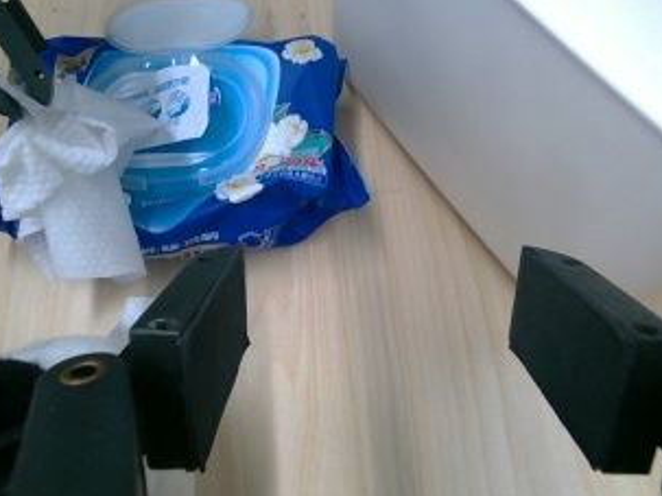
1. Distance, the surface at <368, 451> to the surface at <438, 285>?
roughly 99 millimeters
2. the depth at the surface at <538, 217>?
roughly 220 millimeters
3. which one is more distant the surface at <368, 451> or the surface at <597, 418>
the surface at <368, 451>
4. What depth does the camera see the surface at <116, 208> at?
roughly 214 millimeters
